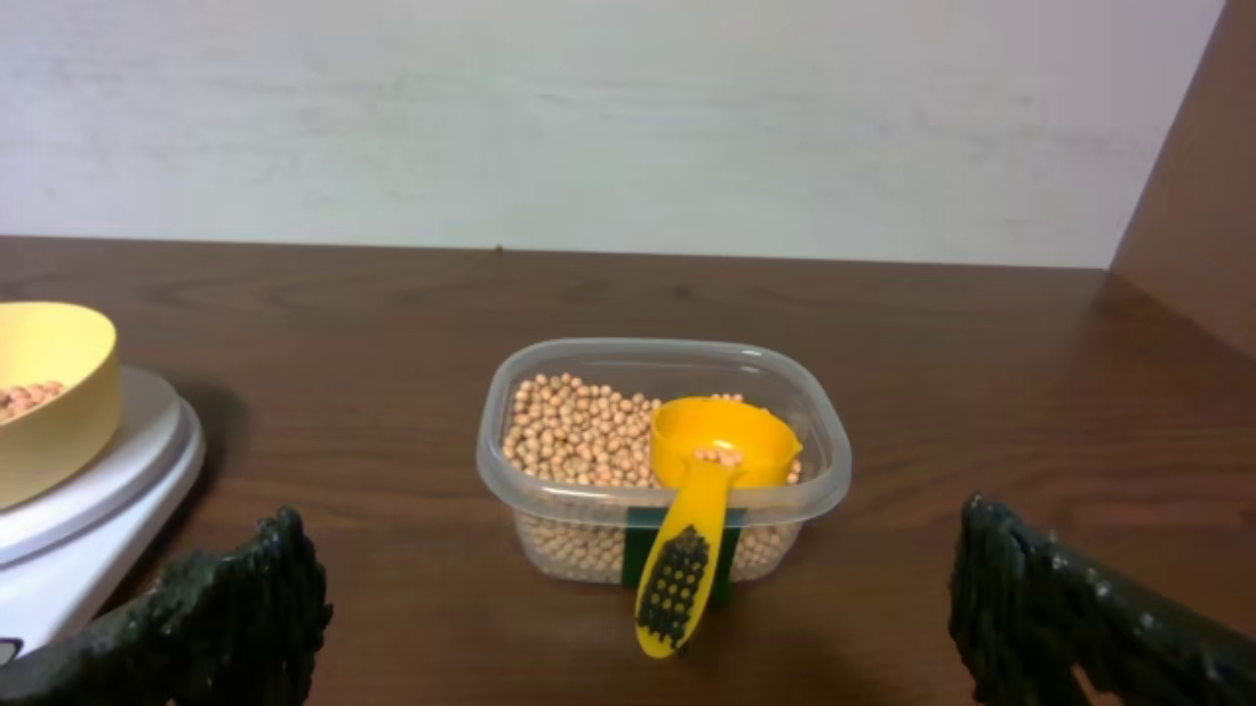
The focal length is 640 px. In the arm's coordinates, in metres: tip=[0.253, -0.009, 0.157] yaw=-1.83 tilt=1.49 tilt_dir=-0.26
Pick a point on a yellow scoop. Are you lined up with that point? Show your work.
Yellow scoop: at (699, 422)
Where the gripper would land if lowered straight down: below the image
Offset right in the image ≈ 0.041 m
Offset up in the image ≈ 0.186 m
Image right, in the arm's axes = (cos(yaw), sin(yaw)) = (cos(-1.83), sin(-1.83)) = (-0.256, -0.967)
Image up, in the arm's axes = (-sin(yaw), cos(yaw)) = (0.967, -0.256)
Move = offset right × image right + offset up × image up = 0.041 × (-0.256, -0.967) + 0.186 × (0.967, -0.256) = (0.169, -0.087) m
New position = tip + move = (0.253, -0.009) + (0.169, -0.087) = (0.422, -0.096) m
Length of the move = √(0.169² + (-0.087)²) = 0.190 m
Lined up (within 0.02 m)? 0.190 ≥ 0.02, so no
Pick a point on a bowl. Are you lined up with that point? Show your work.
Bowl: at (59, 336)
Where the gripper would land if lowered straight down: below the image
Offset right in the image ≈ -0.273 m
Offset up in the image ≈ 0.205 m
Image right, in the arm's axes = (cos(yaw), sin(yaw)) = (cos(-1.83), sin(-1.83)) = (-0.256, -0.967)
Image up, in the arm's axes = (-sin(yaw), cos(yaw)) = (0.967, -0.256)
Move = offset right × image right + offset up × image up = -0.273 × (-0.256, -0.967) + 0.205 × (0.967, -0.256) = (0.268, 0.212) m
New position = tip + move = (0.253, -0.009) + (0.268, 0.212) = (0.521, 0.203) m
Length of the move = √(0.268² + 0.212²) = 0.342 m
Lined up (within 0.02 m)? 0.342 ≥ 0.02, so no
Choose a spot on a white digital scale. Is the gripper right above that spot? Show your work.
White digital scale: at (75, 532)
Where the gripper would land if lowered straight down: below the image
Offset right in the image ≈ -0.225 m
Offset up in the image ≈ 0.128 m
Image right, in the arm's axes = (cos(yaw), sin(yaw)) = (cos(-1.83), sin(-1.83)) = (-0.256, -0.967)
Image up, in the arm's axes = (-sin(yaw), cos(yaw)) = (0.967, -0.256)
Move = offset right × image right + offset up × image up = -0.225 × (-0.256, -0.967) + 0.128 × (0.967, -0.256) = (0.181, 0.185) m
New position = tip + move = (0.253, -0.009) + (0.181, 0.185) = (0.434, 0.176) m
Length of the move = √(0.181² + 0.185²) = 0.259 m
Lined up (within 0.02 m)? 0.259 ≥ 0.02, so no
